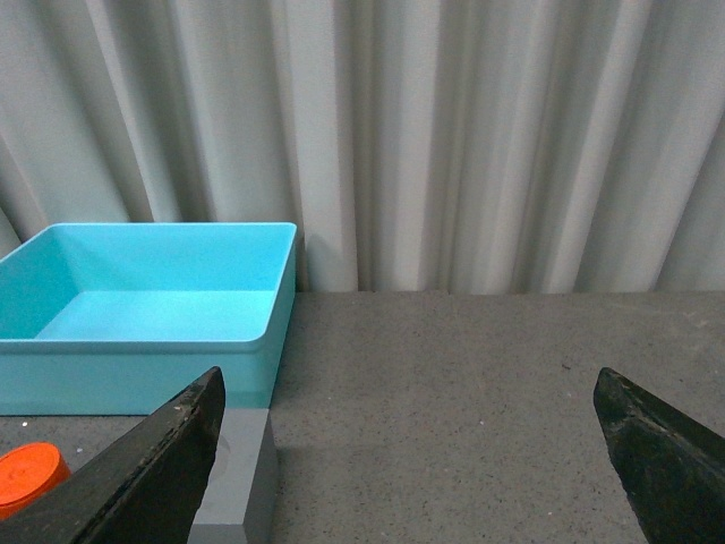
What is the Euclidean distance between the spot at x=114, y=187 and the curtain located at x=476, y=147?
46.4 centimetres
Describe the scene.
An empty light-blue bin sits at the left on a speckled grey-brown surface, with a grey block and a round orange object in front of it. Two dark gripper fingers reach in from the lower corners. A pale pleated curtain hangs across the background.
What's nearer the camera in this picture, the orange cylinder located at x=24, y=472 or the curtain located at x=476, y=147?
the orange cylinder
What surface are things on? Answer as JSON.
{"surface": "flat, speckled grey-brown surface"}
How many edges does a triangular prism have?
A triangular prism has nine edges.
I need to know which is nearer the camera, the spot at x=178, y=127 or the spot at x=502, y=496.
the spot at x=502, y=496
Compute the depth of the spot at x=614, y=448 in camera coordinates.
9.2 centimetres
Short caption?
Gripper facing a blue bin and curtain
